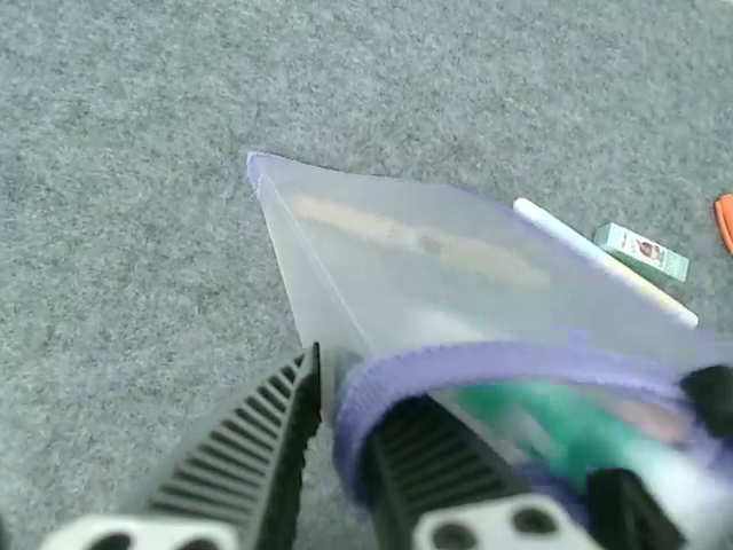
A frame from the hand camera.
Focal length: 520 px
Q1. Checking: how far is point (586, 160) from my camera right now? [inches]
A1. 13.5 inches

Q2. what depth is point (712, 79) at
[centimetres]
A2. 38.6 centimetres

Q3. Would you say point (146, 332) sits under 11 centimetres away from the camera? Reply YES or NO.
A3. NO

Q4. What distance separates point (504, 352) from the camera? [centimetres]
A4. 10.8 centimetres

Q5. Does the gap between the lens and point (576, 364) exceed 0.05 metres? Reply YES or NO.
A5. YES

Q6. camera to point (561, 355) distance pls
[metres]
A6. 0.110 metres

